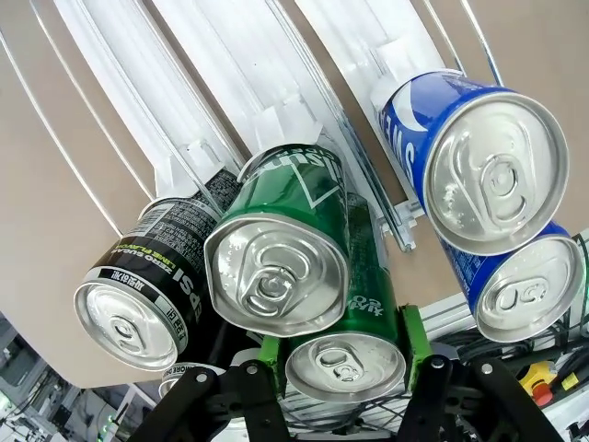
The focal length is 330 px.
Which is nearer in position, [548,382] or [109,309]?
[109,309]

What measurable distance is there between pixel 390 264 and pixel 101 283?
220mm

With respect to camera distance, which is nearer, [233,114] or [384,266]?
[384,266]

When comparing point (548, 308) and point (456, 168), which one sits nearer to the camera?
point (456, 168)

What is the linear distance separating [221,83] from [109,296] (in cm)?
15.4

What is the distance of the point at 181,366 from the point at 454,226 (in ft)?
0.430

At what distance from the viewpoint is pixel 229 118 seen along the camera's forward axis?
0.717 ft

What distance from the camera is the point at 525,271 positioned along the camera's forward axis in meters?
0.099

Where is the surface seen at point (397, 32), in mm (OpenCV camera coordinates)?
(65, -120, 178)

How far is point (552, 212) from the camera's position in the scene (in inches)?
3.32

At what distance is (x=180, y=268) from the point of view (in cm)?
14.0

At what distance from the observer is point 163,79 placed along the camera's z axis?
8.25 inches

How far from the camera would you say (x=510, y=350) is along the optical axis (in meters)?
0.464

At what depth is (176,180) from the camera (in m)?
0.191

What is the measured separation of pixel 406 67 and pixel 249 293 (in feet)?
0.418

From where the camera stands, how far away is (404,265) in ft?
0.881

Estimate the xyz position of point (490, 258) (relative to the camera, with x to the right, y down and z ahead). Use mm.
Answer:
(69, 12, 102)

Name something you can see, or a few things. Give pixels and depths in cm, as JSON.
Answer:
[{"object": "second-row green can", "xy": [344, 367], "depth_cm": 12.0}]
